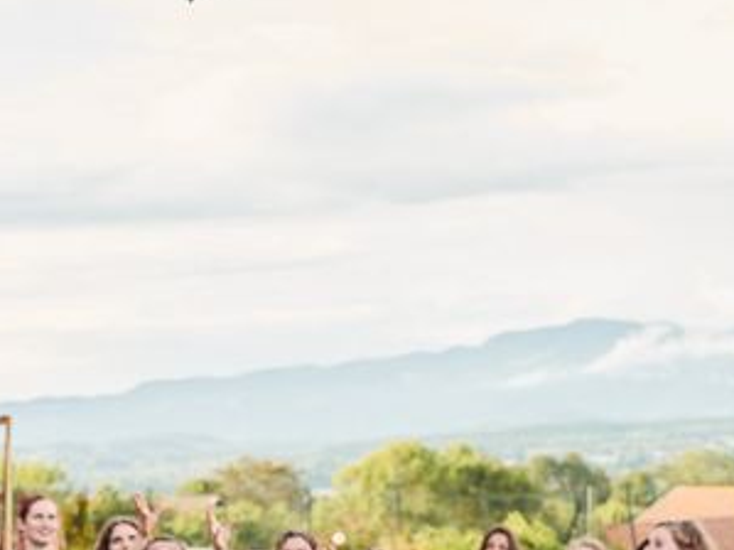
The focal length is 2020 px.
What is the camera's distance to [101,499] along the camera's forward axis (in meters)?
30.8

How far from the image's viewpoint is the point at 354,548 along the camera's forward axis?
26.9 meters

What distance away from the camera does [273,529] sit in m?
39.2

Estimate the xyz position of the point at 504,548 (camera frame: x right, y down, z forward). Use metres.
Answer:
(0.63, 1.25, 9.32)

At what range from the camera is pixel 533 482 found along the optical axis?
171 ft

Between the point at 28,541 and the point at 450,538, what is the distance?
45.2 ft

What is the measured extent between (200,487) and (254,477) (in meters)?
17.4

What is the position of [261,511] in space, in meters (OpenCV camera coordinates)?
(-2.25, 5.04, 42.97)

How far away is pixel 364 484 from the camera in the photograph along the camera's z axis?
4850cm

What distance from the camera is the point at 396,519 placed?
3248cm

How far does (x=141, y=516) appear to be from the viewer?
29.5 ft

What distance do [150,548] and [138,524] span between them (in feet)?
2.30

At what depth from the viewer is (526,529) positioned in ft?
65.6

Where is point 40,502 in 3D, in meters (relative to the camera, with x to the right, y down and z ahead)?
(-1.51, 1.06, 9.31)

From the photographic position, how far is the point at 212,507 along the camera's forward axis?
26.3ft
